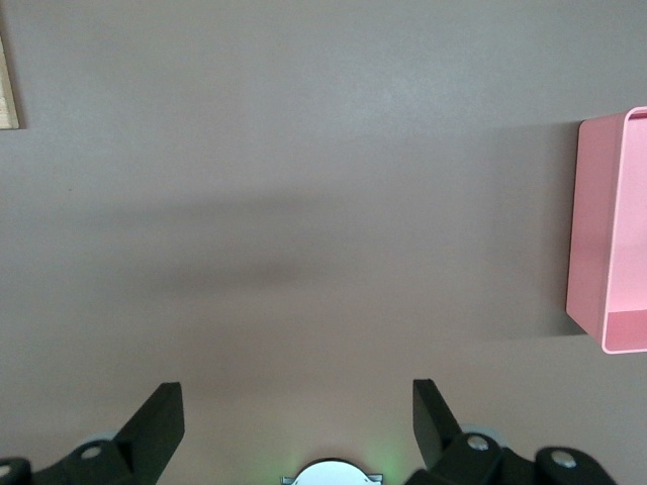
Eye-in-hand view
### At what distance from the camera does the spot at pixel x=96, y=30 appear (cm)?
52.7

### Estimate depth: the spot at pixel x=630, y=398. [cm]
65.7

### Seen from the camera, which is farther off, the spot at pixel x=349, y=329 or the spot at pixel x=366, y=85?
spot at pixel x=349, y=329

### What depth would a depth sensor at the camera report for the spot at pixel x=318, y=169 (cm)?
56.9

